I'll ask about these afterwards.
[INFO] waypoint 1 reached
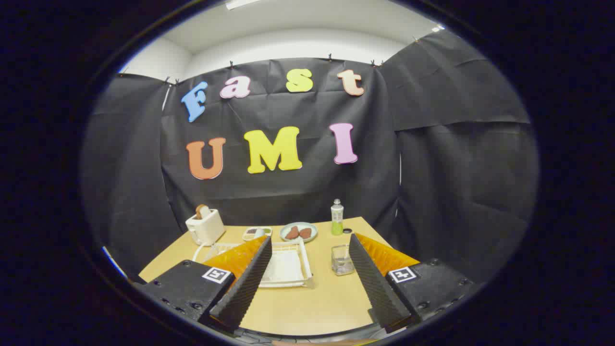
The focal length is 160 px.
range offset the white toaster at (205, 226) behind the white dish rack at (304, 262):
15.7 cm
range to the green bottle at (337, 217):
73.4 cm
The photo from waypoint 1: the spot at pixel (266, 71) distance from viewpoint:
84.4 cm
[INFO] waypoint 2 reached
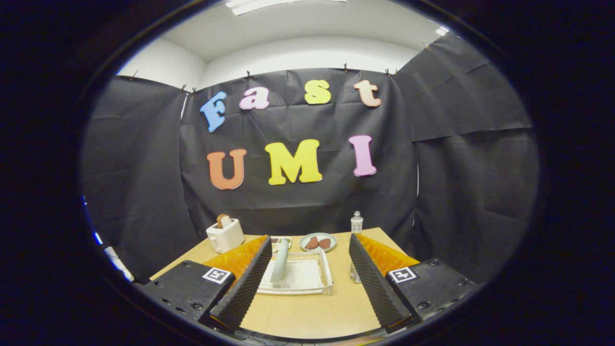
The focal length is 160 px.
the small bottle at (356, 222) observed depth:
72.4 cm
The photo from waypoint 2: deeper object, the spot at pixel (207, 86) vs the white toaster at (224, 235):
the spot at pixel (207, 86)
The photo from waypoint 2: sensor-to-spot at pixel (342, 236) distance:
82.8 cm
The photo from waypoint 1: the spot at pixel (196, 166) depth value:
85.0 cm
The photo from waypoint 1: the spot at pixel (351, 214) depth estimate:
106.8 cm
